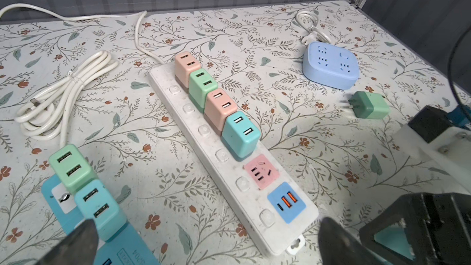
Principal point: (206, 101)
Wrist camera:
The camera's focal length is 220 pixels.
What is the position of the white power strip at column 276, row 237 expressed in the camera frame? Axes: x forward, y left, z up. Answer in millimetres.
234, -73, -131

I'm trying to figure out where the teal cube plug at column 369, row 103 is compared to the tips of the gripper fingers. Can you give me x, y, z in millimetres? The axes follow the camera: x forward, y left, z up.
283, -275, 52

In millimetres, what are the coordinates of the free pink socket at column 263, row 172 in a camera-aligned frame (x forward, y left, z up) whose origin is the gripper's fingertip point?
185, -71, -29

